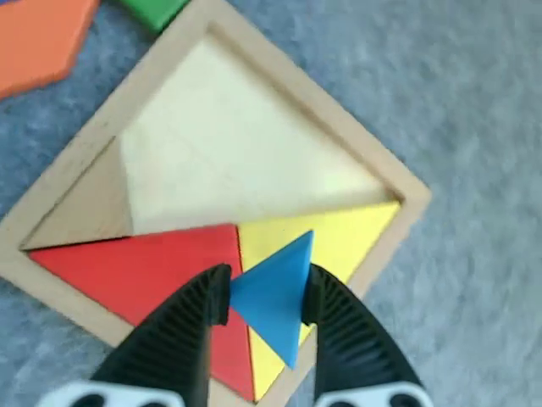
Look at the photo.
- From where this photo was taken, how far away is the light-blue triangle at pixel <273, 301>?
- 108 mm
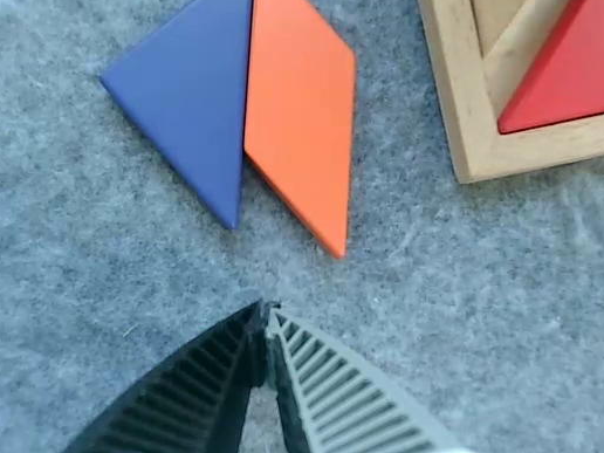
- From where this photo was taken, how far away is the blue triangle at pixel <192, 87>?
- 120 mm
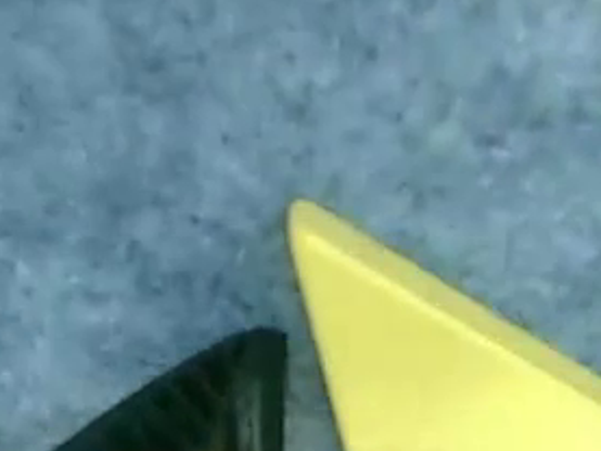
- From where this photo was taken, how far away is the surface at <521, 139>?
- 104 mm
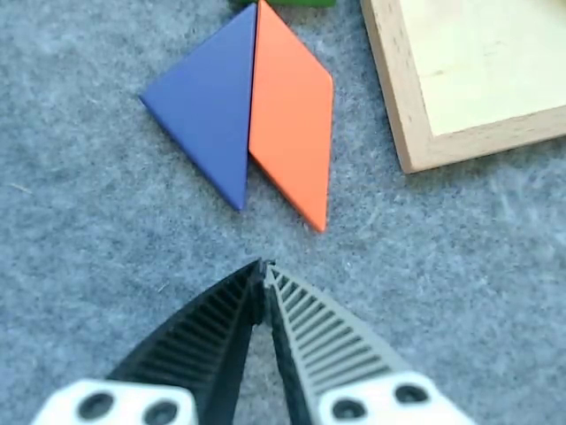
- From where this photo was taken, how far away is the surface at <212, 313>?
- 101 mm
